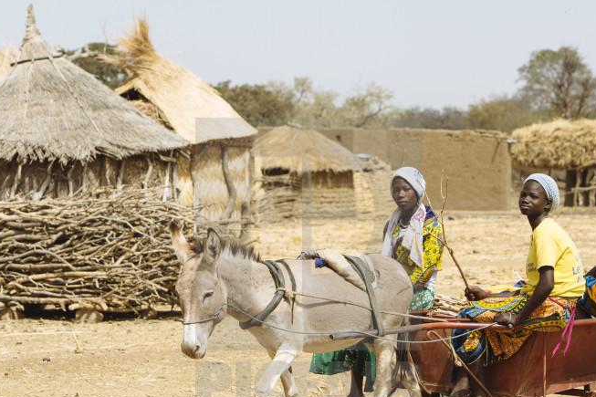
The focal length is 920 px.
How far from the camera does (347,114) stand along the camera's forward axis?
73228 millimetres

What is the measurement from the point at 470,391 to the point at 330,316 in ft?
3.61

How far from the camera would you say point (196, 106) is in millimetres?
19978

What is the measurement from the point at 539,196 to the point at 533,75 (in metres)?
67.8

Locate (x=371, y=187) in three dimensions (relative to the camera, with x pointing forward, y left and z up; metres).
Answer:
(33.39, -2.64, 0.39)

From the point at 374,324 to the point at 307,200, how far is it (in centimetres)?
2532

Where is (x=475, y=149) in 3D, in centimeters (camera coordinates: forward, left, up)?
(3272, -627, 174)

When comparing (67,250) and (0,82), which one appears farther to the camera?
(0,82)

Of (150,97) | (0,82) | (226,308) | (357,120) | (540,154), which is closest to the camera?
(226,308)

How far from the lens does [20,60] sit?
1514 centimetres

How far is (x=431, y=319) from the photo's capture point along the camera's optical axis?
6.01m

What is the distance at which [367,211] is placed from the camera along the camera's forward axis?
32844 mm

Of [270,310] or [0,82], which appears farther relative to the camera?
[0,82]

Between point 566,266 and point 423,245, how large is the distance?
0.95 m

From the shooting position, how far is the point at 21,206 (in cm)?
1229

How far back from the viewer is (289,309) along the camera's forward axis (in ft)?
18.7

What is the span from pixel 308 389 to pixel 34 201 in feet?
17.9

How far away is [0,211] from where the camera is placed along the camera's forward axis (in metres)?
12.3

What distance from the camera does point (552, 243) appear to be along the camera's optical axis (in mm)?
5758

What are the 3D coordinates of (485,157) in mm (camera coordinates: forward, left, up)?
(32893, -6665, 1461)

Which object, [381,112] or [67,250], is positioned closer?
[67,250]

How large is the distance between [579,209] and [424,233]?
2938cm

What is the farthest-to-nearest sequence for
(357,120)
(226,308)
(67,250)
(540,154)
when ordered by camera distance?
1. (357,120)
2. (540,154)
3. (67,250)
4. (226,308)
